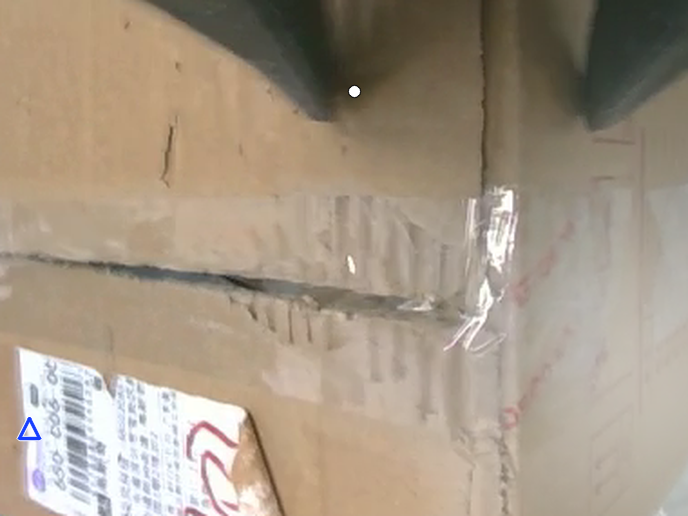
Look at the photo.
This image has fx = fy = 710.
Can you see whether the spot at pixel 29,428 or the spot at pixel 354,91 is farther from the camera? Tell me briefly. Looks like the spot at pixel 29,428.
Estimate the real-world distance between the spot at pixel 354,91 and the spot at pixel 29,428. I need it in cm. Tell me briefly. About 17.0 centimetres, straight-line.
